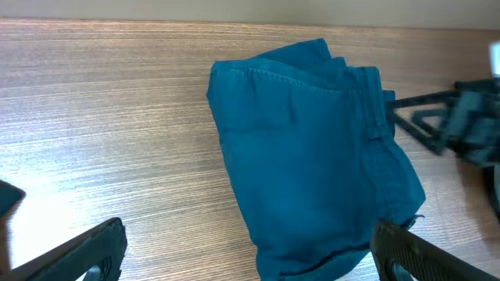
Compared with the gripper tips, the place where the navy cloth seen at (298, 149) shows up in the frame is higher.
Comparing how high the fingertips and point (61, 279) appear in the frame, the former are higher.
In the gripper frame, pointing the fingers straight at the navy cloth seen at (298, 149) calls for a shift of 0.062 metres right and 0.083 metres down.
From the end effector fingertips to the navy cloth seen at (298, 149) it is 0.243 metres.
